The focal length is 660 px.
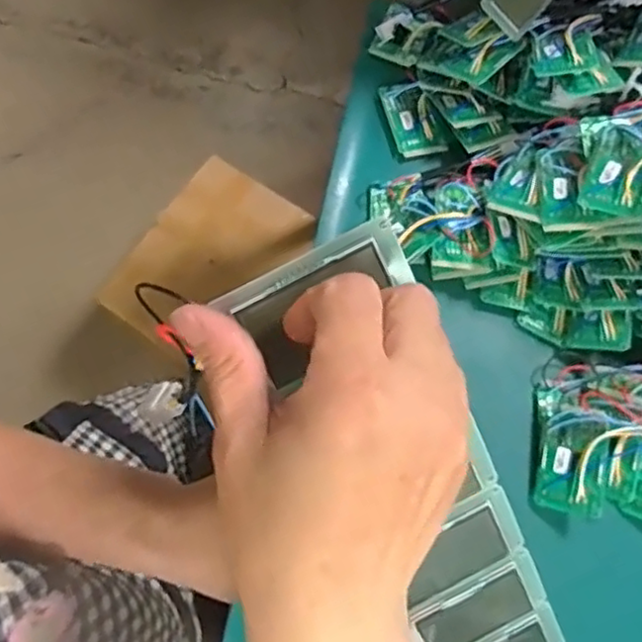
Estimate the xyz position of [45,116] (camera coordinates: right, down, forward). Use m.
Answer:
(-0.657, -0.490, 1.494)

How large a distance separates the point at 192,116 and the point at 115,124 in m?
0.189

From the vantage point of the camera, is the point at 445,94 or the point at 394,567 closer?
the point at 394,567

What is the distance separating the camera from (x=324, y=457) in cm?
18.8

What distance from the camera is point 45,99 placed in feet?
4.894

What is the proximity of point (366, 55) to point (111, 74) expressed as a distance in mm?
1096

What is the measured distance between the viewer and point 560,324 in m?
0.586

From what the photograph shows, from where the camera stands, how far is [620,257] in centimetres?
54.6

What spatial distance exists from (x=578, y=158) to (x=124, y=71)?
1.304 metres

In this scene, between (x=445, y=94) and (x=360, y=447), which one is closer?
(x=360, y=447)

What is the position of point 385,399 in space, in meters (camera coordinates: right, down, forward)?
(0.018, 0.021, 0.188)

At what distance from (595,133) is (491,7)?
0.502ft

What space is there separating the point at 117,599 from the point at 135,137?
4.590 feet

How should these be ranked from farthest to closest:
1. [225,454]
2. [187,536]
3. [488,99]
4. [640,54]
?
[488,99]
[640,54]
[187,536]
[225,454]

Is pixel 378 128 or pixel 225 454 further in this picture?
pixel 378 128

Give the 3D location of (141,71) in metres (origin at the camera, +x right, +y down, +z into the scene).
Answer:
(-0.443, -0.619, 1.547)

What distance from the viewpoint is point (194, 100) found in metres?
1.581

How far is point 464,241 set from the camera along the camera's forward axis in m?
0.571

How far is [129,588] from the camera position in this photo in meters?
0.373

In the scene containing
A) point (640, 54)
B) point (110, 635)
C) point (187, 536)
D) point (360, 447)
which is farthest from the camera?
point (640, 54)

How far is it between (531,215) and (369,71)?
0.767 ft

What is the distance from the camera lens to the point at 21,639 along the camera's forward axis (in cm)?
27.1

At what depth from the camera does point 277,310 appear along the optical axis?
0.239 meters
